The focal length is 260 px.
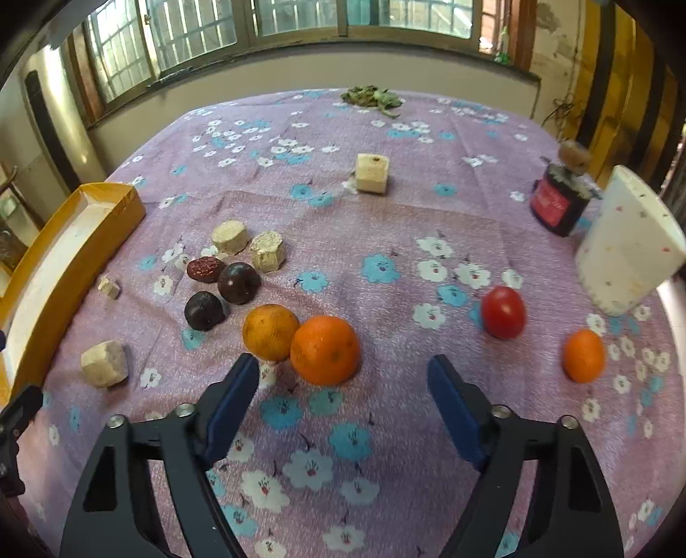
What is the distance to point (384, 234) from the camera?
19.5cm

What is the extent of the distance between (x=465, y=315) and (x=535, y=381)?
65 mm

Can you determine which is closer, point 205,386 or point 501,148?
point 205,386

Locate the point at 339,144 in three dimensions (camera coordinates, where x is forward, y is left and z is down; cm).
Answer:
(29.2, 0.2, -17.6)

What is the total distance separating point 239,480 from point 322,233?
0.576 ft

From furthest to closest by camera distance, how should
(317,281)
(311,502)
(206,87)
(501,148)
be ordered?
(206,87)
(501,148)
(317,281)
(311,502)

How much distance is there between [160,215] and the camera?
237 millimetres

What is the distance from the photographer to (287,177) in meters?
0.248

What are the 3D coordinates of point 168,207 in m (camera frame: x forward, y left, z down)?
(0.244, 0.196, -0.090)

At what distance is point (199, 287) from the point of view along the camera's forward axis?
6.87 inches

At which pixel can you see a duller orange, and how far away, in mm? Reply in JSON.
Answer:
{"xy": [269, 332], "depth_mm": 129}

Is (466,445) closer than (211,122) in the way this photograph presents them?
Yes

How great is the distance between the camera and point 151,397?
0.414ft

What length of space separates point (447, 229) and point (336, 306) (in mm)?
112

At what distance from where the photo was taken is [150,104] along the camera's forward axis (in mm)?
941

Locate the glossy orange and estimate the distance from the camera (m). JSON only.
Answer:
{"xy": [325, 350], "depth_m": 0.119}

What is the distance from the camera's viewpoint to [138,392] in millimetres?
128

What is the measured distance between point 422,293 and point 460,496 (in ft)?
0.415

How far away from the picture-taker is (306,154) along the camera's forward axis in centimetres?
27.7
